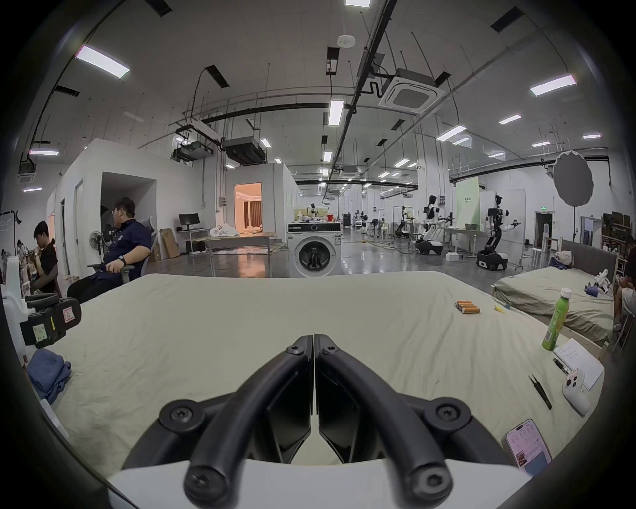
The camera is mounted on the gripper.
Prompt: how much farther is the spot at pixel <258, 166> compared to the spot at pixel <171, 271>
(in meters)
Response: 3.19 metres

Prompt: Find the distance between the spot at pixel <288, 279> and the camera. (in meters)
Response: 0.98 metres

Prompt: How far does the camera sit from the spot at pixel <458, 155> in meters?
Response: 7.11 metres

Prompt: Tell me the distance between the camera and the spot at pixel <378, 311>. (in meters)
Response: 0.60 metres

